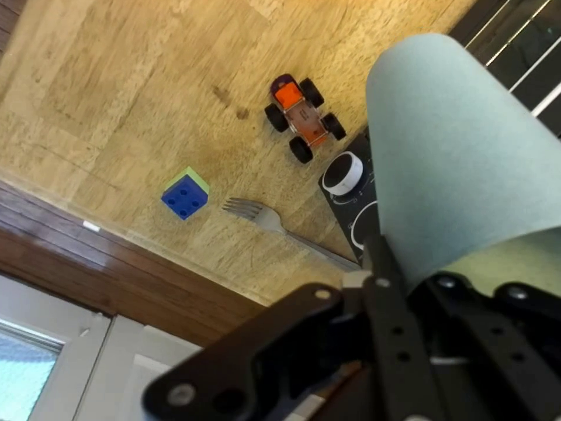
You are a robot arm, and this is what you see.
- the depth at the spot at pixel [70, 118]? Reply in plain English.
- Roughly 431 mm from the viewpoint.
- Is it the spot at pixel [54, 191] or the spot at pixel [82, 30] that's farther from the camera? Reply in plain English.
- The spot at pixel [54, 191] is the farther one.
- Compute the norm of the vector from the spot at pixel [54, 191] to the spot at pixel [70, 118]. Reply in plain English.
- Close to 84 mm.
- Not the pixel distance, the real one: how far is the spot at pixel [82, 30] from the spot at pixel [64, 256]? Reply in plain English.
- Around 1376 mm.
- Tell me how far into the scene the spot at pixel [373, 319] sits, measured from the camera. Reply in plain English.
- Depth: 100 mm.
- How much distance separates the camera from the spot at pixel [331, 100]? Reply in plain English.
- The camera is 437 mm from the spot at pixel [331, 100].
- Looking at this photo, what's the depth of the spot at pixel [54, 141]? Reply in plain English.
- 441 mm.
